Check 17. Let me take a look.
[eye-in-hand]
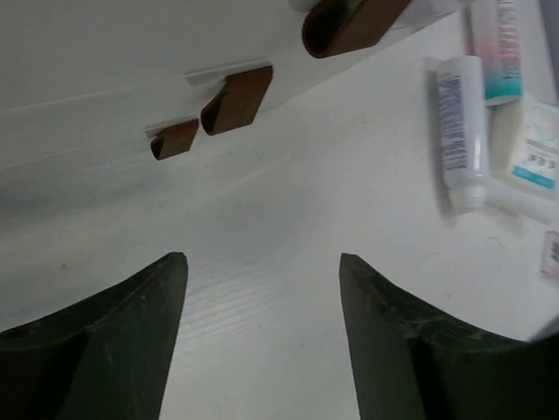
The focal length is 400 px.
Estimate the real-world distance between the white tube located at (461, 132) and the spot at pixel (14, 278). 15.3 inches
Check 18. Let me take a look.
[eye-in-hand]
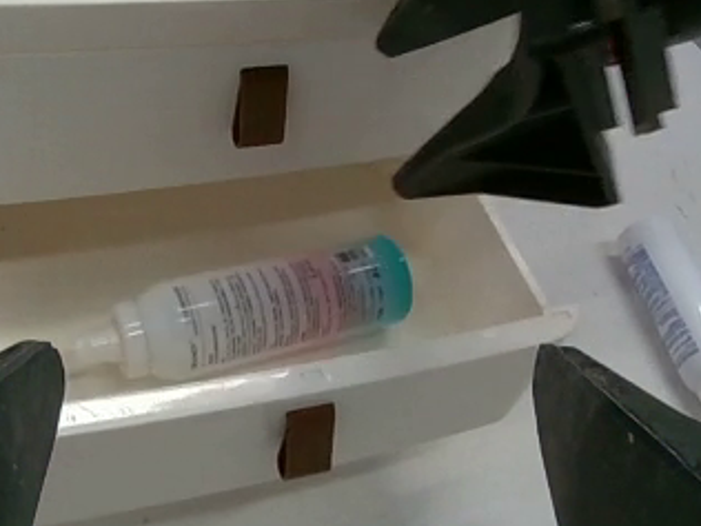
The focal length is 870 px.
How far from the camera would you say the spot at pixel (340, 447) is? 15.1 inches
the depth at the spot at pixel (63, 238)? 17.2 inches
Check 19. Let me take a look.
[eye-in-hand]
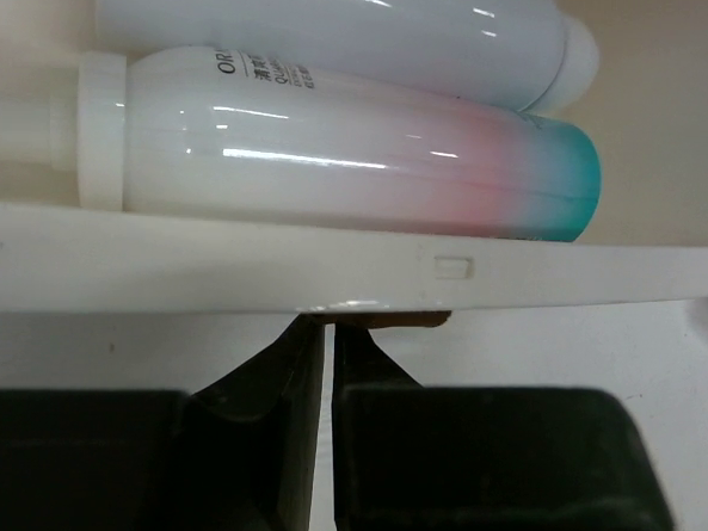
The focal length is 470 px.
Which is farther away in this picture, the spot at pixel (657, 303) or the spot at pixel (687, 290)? the spot at pixel (657, 303)
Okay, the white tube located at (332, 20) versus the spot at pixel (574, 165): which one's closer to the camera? the white tube located at (332, 20)
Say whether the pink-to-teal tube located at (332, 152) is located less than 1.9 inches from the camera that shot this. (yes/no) no
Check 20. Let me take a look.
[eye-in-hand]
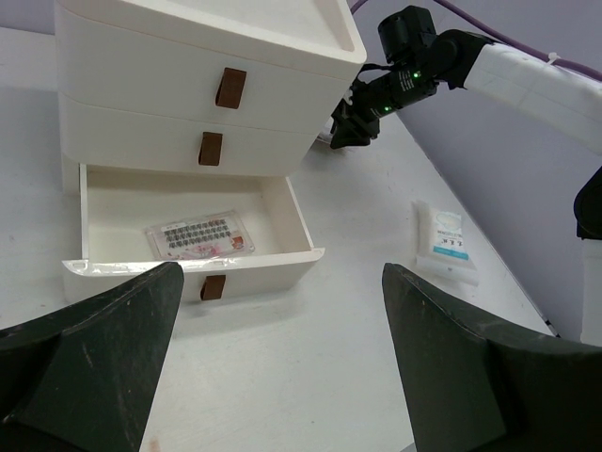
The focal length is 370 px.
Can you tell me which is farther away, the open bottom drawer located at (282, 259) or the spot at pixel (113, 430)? the open bottom drawer located at (282, 259)
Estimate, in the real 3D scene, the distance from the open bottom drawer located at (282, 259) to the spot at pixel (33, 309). 9.6 inches
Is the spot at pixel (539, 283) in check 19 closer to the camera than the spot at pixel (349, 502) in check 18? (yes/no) yes
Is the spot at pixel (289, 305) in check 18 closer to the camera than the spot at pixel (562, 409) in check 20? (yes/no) no
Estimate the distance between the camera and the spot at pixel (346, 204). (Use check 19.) 4.6 inches
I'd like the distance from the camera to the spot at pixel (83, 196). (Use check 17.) 9.3 inches
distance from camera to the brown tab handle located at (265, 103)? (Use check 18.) 14.0 inches
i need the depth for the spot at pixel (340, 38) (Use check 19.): 4.9 inches
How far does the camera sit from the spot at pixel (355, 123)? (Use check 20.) 22.5 inches
